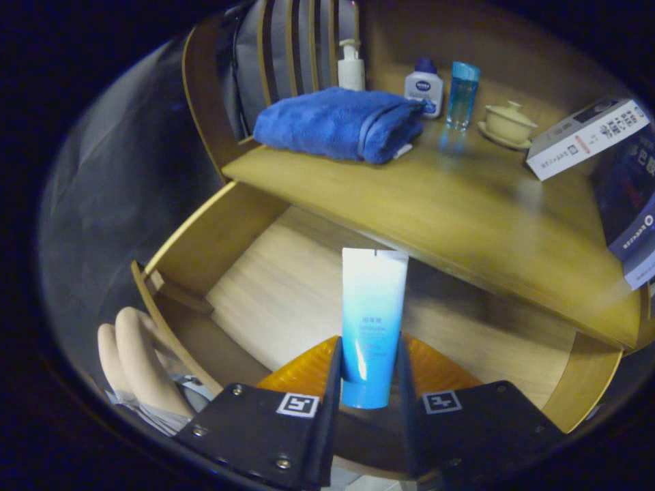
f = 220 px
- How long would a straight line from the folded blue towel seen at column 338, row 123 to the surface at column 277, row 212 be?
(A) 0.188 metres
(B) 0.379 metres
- A
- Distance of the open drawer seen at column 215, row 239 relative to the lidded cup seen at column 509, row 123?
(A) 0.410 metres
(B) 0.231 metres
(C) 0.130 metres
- A
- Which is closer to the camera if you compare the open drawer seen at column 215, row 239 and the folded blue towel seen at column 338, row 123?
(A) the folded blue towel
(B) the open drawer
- A
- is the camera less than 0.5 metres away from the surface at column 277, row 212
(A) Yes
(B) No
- A
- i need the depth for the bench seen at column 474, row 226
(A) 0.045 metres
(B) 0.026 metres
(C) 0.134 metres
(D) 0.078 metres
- C
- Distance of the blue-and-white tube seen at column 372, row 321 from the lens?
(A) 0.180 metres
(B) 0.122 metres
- B
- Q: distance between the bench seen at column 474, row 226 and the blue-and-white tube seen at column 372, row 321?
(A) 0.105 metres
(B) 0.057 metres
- A
